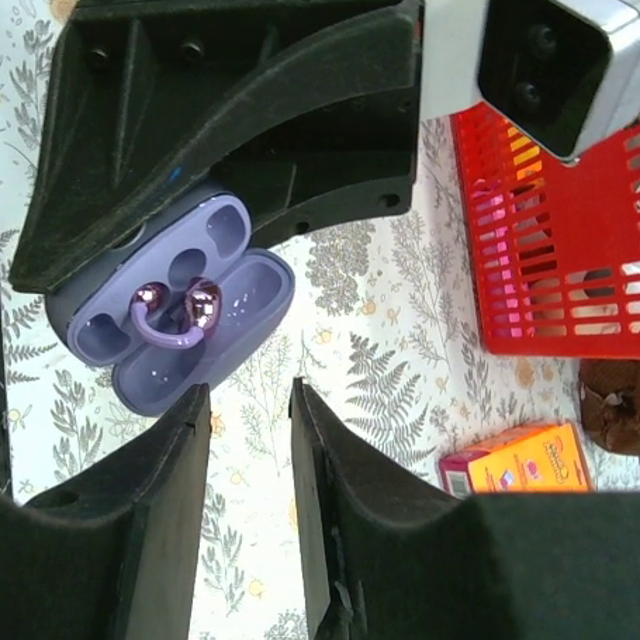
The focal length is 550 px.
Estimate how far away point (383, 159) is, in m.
0.184
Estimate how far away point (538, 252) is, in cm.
51.5
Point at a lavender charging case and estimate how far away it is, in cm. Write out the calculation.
Pixel: (200, 238)
Edge pixels: (96, 366), (256, 249)
Size in the image = √((256 − 96)² + (366 − 249)²) = 198 px
Actual size ≈ 5.9 cm
Depth = focal length × actual size ÷ size in the image = 550 × 5.9 ÷ 198 = 16.4 cm
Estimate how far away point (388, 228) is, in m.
0.555
